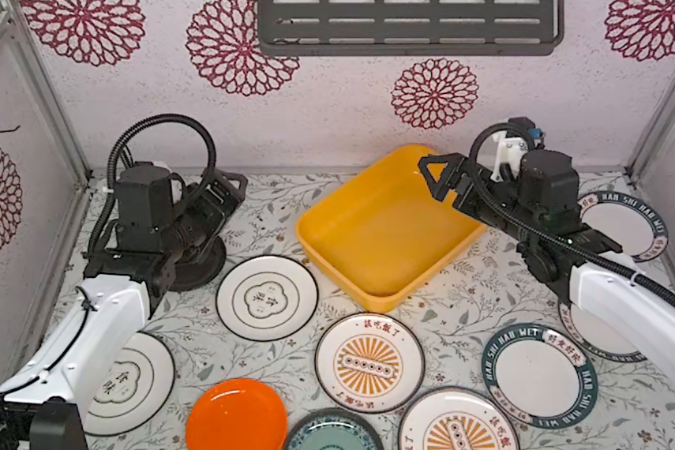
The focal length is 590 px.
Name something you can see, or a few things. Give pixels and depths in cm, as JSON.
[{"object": "orange plate", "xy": [238, 428], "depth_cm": 87.5}]
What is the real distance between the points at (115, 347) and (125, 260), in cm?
11.1
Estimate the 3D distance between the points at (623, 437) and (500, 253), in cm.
37.2
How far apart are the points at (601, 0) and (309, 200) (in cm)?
63.9
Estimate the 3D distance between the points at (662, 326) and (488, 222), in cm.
27.9
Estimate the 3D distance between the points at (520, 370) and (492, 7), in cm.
59.7
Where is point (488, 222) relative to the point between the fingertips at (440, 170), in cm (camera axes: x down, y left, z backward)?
7.7, -4.6, 9.0
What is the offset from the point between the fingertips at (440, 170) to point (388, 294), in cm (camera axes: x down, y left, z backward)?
19.5, 6.7, -10.3
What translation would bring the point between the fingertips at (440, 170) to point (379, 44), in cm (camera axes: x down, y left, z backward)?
-21.5, 8.3, -9.9
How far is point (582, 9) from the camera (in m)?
1.014
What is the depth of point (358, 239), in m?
1.110
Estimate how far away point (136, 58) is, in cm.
108.0
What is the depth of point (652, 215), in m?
1.150
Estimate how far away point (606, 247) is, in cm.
64.0
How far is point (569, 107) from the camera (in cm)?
117.8
